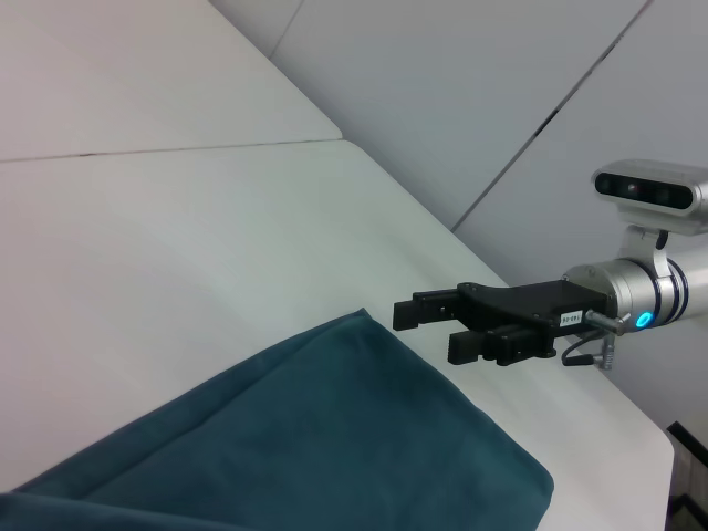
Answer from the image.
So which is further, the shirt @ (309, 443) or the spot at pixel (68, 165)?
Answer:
the spot at pixel (68, 165)
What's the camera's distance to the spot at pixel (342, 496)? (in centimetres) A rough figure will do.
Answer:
44 centimetres
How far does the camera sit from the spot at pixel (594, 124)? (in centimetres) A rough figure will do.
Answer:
85 centimetres
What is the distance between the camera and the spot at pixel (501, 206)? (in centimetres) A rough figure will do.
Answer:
92 centimetres
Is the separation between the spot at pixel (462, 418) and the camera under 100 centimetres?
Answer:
yep
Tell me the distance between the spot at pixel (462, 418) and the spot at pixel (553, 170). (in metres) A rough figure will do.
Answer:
0.43 metres
